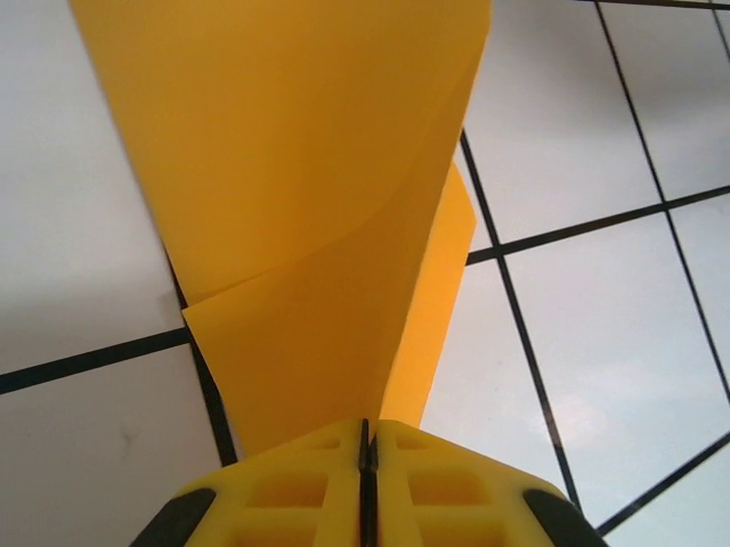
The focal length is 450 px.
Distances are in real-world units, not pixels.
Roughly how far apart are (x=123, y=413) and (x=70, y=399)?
0.44 inches

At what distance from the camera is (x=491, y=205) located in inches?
6.12

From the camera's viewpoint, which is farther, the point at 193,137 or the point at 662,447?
the point at 662,447

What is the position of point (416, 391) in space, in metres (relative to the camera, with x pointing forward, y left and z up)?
(0.131, -0.016, -0.034)

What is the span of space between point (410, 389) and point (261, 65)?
0.102 meters

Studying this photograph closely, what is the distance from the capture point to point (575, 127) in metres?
0.181

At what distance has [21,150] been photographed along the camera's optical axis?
102mm

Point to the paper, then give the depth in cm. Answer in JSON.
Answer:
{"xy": [308, 205], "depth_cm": 12.7}

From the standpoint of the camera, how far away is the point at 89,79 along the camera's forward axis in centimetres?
11.0

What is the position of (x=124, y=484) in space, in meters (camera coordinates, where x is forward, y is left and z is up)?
(0.099, 0.052, -0.046)

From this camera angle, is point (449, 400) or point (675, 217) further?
point (675, 217)

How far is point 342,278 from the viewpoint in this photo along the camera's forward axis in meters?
0.125

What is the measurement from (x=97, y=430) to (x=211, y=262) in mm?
45

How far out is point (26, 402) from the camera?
3.70 inches

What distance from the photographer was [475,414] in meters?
0.138

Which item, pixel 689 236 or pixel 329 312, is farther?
pixel 689 236

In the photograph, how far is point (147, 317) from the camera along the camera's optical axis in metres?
0.106

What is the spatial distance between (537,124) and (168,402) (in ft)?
0.519
